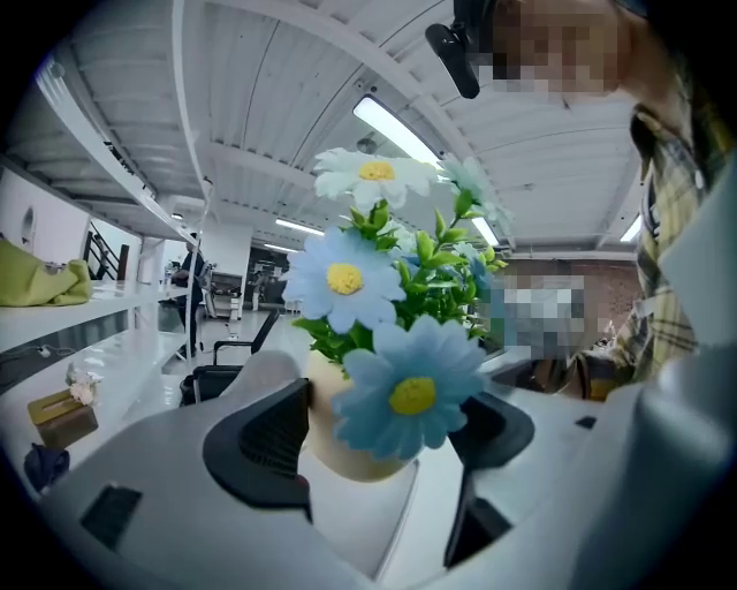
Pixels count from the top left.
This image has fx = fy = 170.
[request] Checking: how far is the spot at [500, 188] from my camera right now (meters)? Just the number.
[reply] 2.080
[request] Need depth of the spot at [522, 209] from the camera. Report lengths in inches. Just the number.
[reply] 88.2
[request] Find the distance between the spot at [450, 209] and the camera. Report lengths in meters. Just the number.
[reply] 3.205
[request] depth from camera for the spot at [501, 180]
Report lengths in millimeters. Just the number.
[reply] 1918
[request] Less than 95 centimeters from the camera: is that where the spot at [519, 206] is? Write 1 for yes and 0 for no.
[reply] 0
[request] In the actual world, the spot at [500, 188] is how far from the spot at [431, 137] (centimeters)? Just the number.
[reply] 133.3
